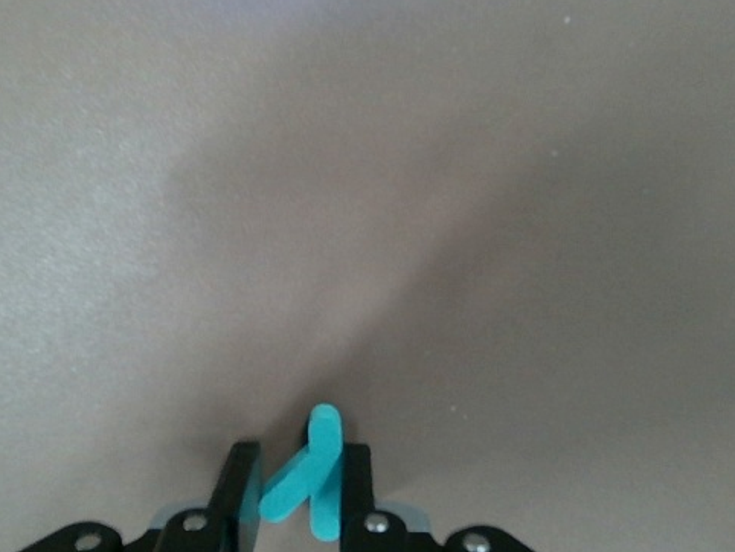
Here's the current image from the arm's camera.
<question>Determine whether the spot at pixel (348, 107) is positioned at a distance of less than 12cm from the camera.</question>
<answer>No</answer>
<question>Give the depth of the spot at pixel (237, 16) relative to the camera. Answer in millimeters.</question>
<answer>143</answer>
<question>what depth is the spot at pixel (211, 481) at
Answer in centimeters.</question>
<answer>16.1</answer>
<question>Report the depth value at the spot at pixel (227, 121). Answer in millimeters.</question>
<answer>146</answer>
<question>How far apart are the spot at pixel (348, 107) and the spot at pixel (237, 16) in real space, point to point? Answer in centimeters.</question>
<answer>3.5</answer>
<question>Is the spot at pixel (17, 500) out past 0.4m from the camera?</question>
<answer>No</answer>
